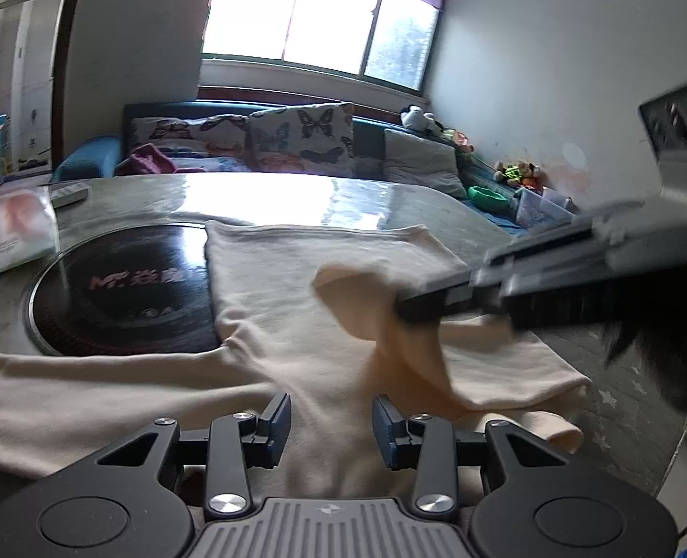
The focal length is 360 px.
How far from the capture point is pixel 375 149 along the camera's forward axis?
2158mm

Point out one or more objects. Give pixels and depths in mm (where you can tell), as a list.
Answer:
- tissue pack [5,232]
- cream sleeve [391,347]
- remote [69,193]: 365 mm
- round grey table [281,199]: 500 mm
- black hotplate [123,290]: 251 mm
- cream long-sleeved garment [310,285]

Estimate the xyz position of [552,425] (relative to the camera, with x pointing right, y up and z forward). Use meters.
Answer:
(0.134, -0.089, 0.182)

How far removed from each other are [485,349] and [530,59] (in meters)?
2.696

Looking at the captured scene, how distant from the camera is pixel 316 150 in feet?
6.129

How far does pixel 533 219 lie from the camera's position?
6.291 feet

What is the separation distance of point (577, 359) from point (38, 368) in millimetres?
457

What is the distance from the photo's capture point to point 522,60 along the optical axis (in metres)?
2.012

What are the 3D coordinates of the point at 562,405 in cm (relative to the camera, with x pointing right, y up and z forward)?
(17.0, -9.2, 22.1)

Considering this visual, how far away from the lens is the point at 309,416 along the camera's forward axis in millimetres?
168

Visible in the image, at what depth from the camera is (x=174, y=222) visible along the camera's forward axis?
1.219ft

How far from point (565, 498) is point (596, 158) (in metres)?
2.394

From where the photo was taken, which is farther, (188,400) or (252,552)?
(188,400)

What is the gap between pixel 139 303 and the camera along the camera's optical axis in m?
0.243

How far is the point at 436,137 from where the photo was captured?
239.5 centimetres

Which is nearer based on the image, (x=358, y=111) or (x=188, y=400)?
(x=188, y=400)

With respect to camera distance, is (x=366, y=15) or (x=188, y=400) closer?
(x=188, y=400)

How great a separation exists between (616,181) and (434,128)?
132.1 centimetres
